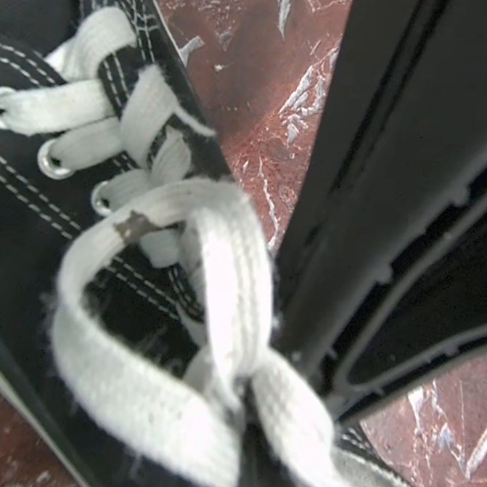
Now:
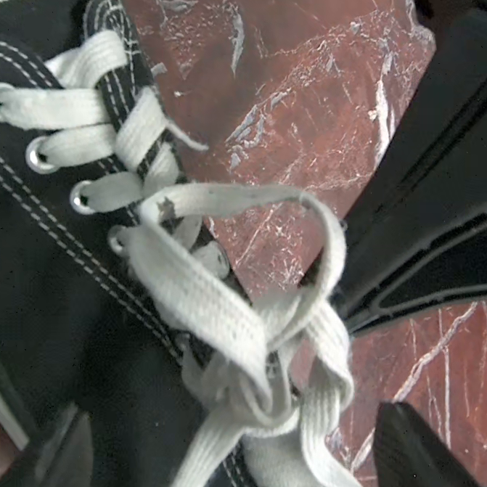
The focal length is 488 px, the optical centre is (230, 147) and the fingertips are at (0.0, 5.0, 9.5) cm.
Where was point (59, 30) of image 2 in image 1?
[57, 18]
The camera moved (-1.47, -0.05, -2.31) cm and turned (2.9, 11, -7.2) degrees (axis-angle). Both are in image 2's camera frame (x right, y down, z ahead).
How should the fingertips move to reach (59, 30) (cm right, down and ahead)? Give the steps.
Same point in image 1: (57, 18)
Lens distortion: small
Corrected for the turn = (57, 18) rotated by (-2.9, -11, 7.2) degrees = (-36, 6)
Parallax in x = -36 − 59 = -95 px
Pixels from centre = -36 − 230 = -266 px
Depth = (focal length × move right − pixels from centre × move ahead) ÷ parallax = (488 × (-1.47) − (-266) × (-2.31)) ÷ (-95) = (-717.36 − 614.46) ÷ (-95) = -1331.82 ÷ (-95) = 14.0 cm
Right of the camera ≈ -4.9 cm
Down from the camera ≈ -3.1 cm
From the fingertips = (right, down, depth) − fingertips = (-4.9, -3.1, 14.0) − (0.0, 5.0, 9.5) = (-4.9, -8.1, 4.5) cm
Would the fingertips close on that exact spot? no
